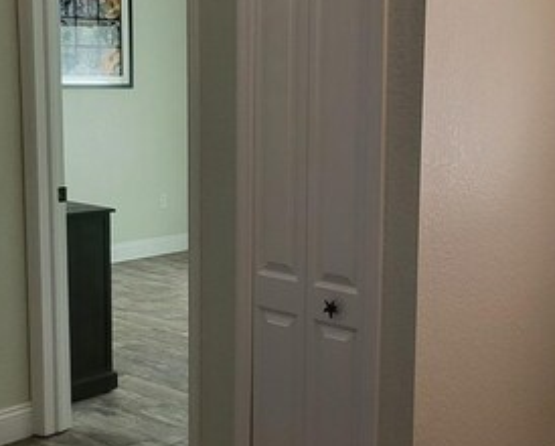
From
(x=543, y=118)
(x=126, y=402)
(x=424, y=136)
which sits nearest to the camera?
(x=424, y=136)

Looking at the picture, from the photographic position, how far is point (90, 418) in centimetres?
398

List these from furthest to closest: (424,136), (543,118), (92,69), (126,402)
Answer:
(92,69)
(126,402)
(543,118)
(424,136)

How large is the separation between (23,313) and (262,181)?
1379mm

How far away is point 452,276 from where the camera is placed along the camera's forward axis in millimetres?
2645

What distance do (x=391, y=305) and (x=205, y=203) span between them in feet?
2.44

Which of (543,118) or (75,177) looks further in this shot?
(75,177)

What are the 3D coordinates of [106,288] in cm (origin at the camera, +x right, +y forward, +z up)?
(-75, 423, -29)

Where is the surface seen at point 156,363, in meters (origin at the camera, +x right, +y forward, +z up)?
(-0.59, 4.73, -0.70)

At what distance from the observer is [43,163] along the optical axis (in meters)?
3.61

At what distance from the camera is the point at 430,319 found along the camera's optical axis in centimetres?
258

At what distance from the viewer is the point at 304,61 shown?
2673 millimetres

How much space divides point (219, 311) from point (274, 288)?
26cm

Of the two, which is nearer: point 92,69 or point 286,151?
point 286,151

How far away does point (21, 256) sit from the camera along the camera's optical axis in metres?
3.70

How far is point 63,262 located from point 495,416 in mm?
1781

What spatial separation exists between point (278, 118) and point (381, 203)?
1.42 feet

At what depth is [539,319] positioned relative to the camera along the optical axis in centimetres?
306

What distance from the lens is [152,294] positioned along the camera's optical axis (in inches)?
242

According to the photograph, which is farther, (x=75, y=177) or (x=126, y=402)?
(x=75, y=177)

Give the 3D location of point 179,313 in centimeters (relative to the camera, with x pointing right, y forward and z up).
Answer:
(-58, 569, -54)

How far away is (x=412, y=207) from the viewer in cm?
250

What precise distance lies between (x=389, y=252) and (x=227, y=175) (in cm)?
63
